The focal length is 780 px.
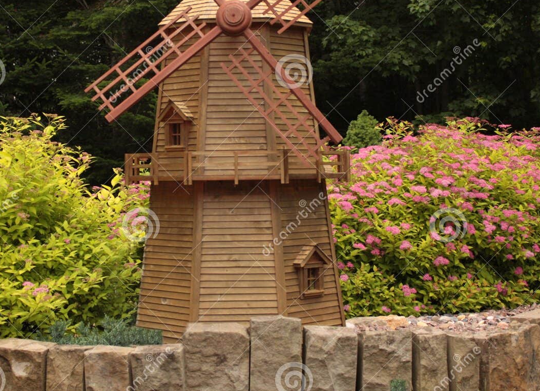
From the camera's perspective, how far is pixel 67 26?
67.8ft

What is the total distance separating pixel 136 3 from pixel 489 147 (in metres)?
9.16

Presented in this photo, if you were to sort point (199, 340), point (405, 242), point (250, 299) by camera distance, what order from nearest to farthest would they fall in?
point (199, 340)
point (250, 299)
point (405, 242)

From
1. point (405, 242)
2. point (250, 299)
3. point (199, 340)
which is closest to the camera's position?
point (199, 340)

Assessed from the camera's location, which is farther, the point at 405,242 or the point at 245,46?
the point at 405,242

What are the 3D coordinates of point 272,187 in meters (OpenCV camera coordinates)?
(0.03, -0.09, 8.67)

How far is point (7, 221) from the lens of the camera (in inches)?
337

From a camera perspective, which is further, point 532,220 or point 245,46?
point 532,220

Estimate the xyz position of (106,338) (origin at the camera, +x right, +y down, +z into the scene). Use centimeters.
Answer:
(-173, 152, 827)

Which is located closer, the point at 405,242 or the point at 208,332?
the point at 208,332

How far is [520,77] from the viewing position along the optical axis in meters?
20.1

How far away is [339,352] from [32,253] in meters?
3.59

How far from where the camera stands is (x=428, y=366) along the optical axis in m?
7.42

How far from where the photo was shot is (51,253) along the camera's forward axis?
8659mm

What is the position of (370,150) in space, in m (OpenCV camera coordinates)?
(1.61, -0.72, 12.66)

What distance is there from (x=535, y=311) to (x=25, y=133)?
10.3m

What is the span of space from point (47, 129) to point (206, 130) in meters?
2.36

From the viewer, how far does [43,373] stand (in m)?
7.17

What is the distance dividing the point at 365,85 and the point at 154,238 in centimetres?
1346

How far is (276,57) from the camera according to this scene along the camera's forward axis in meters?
8.91

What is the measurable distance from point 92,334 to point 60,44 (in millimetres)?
13395

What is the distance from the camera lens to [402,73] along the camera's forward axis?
1872cm

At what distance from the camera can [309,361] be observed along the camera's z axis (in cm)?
723
